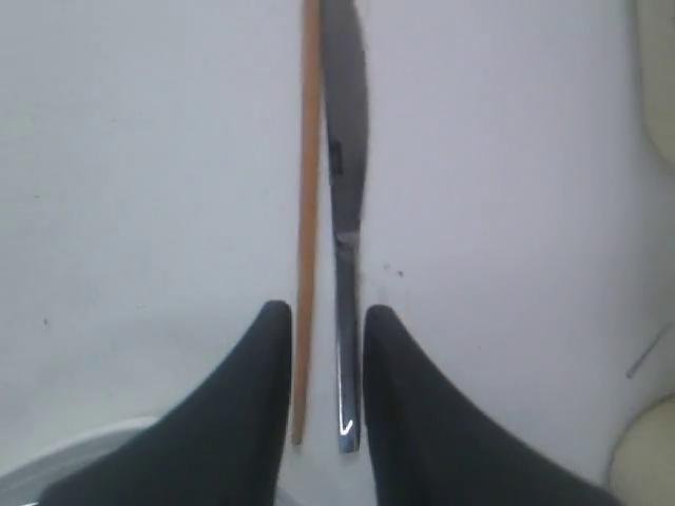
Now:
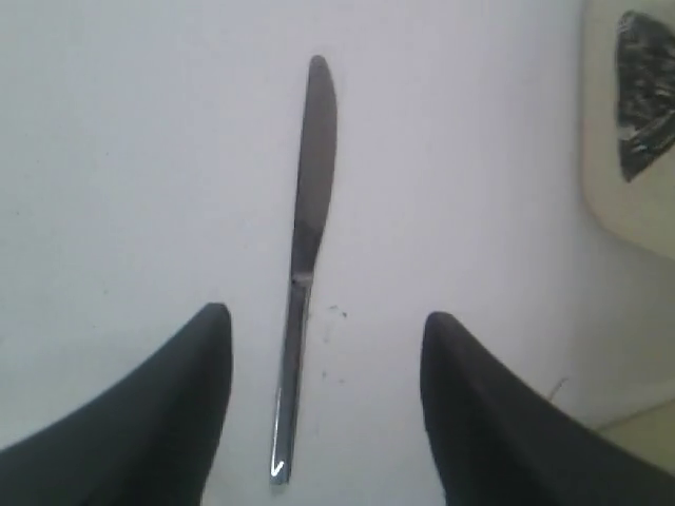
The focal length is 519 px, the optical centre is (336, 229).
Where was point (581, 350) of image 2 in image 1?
out of view
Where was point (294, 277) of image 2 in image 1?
[339, 238]
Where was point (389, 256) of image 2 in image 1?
[444, 203]
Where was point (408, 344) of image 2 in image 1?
[475, 297]
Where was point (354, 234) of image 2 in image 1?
[401, 182]
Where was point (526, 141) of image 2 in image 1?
[603, 46]
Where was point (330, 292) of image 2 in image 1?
[380, 249]
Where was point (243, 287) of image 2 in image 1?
[283, 253]
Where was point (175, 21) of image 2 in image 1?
out of view
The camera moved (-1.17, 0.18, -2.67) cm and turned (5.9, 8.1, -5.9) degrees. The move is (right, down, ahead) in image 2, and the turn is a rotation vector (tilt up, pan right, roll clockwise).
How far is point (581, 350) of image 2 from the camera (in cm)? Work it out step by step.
Same point in image 1: out of view, so can't triangulate
Depth ≈ 30.2 cm
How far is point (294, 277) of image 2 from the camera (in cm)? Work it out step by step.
Same point in image 1: (339, 238)
Lens distortion: small
With the camera's turn undone = (339, 238) rotated by (-5.9, -8.1, 5.9) degrees = (261, 289)
Shift in x = 261 − 294 = -33 px
Pixels from centre = 261 − 336 = -75 px
Depth = (focal length × move right − pixels from centre × move ahead) / shift = (519 × (-1.17) − (-75) × (-2.67)) / (-33) = (-607.23 − 200.25) / (-33) = -807.48 / (-33) = 24.5 cm
